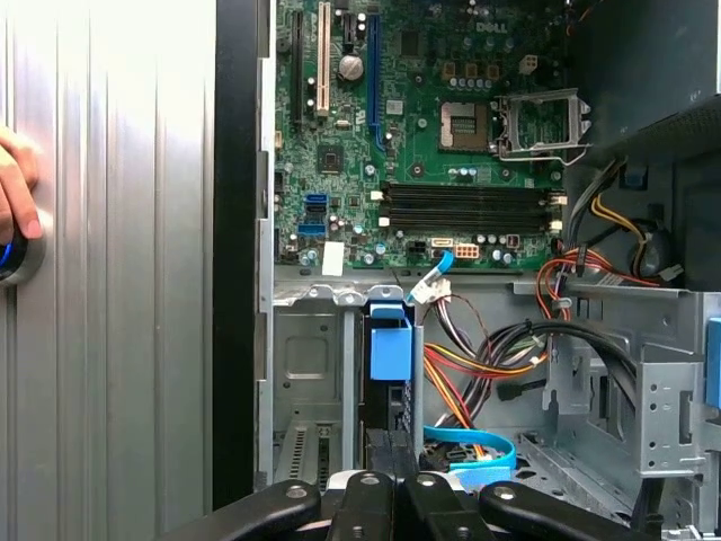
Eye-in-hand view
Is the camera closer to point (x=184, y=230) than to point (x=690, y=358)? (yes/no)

no

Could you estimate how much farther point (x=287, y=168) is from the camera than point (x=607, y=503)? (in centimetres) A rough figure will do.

About 9 cm.

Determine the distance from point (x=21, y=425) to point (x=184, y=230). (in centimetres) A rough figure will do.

I'd say 21 cm.

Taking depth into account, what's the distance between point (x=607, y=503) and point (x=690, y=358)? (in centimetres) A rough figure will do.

Around 10 cm.

